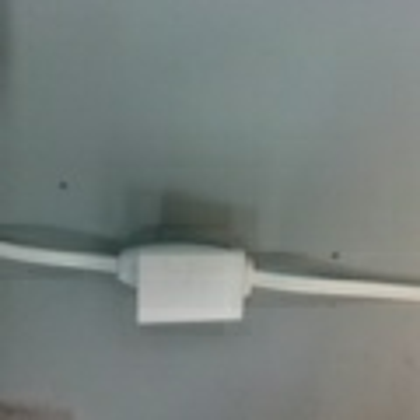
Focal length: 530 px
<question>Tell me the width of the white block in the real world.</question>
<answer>0.030 m</answer>
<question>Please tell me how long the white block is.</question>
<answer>0.042 m</answer>
